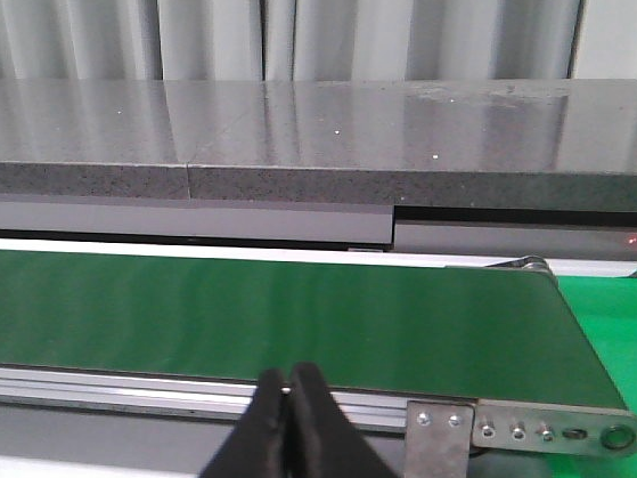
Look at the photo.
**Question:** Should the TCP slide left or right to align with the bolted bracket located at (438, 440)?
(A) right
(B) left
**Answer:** (A) right

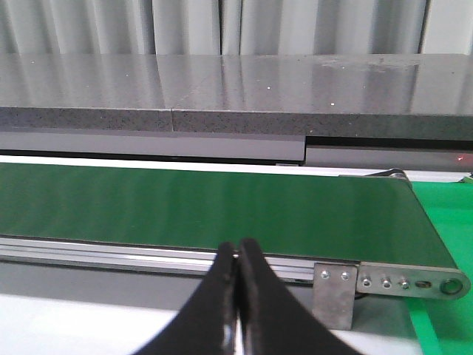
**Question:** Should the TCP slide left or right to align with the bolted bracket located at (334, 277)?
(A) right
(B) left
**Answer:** (A) right

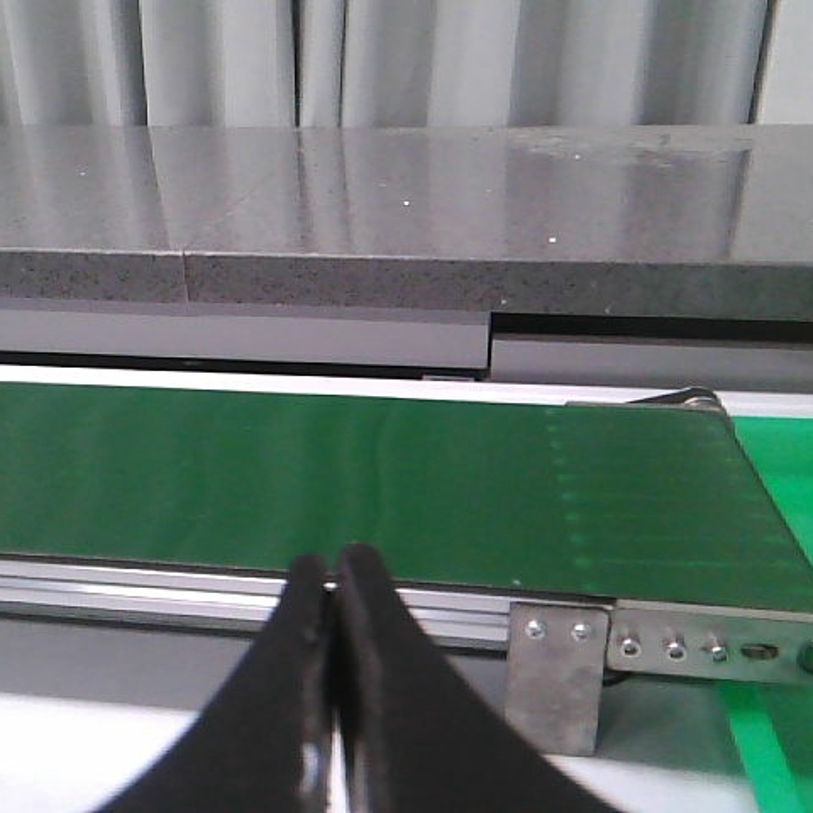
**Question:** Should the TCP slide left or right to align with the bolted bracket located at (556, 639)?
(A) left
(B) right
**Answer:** (B) right

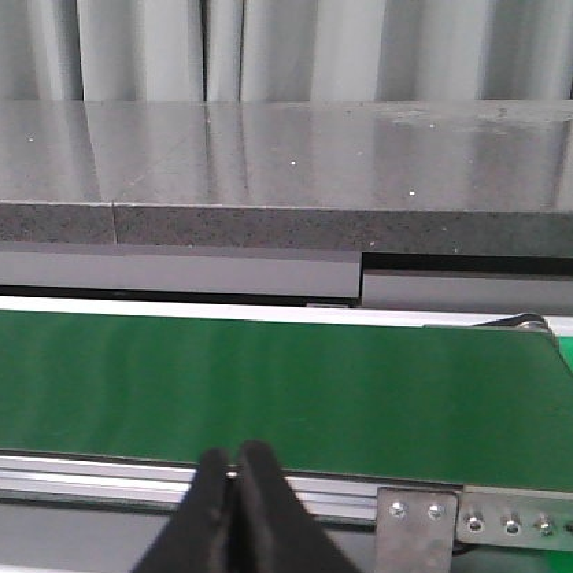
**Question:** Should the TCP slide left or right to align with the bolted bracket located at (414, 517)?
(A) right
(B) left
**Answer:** (A) right

